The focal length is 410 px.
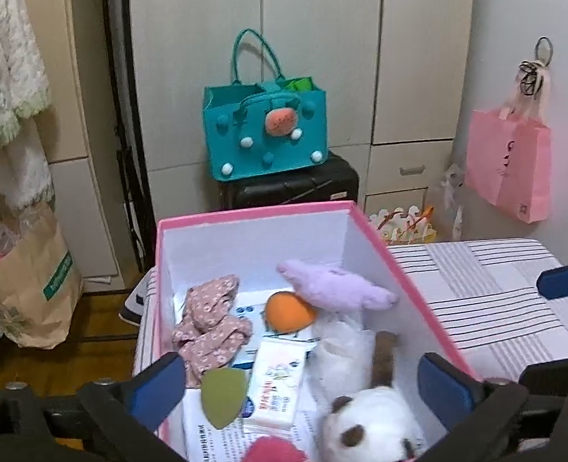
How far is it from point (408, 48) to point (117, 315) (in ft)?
4.091

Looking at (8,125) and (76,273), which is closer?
(8,125)

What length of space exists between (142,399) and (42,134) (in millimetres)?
1185

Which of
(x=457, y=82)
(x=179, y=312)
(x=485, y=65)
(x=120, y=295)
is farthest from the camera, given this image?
(x=120, y=295)

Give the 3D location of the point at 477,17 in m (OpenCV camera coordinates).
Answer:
(0.621, -0.710, 1.114)

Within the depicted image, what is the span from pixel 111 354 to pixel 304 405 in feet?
3.292

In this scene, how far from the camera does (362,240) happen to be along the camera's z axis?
403 mm

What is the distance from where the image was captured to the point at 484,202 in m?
1.200

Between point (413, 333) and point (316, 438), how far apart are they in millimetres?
116

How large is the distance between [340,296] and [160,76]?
0.833 m

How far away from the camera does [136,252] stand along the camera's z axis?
142.9 centimetres

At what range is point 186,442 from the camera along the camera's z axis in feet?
0.954

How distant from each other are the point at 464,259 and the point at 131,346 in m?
1.021

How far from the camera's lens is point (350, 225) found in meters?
0.428

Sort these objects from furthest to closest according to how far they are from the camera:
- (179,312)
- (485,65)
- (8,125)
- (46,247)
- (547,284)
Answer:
(485,65) > (46,247) > (8,125) > (179,312) > (547,284)

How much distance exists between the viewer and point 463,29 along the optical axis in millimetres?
1115

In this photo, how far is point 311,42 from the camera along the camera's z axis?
102.9 cm

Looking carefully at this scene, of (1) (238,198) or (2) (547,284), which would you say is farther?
(1) (238,198)

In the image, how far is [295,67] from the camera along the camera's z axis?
1.053m

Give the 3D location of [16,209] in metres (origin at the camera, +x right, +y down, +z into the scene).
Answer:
(-0.747, -0.072, 0.977)

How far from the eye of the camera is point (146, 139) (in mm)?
1027

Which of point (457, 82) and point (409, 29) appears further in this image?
point (457, 82)

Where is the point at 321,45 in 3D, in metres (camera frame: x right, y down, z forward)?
(0.097, -0.504, 1.040)
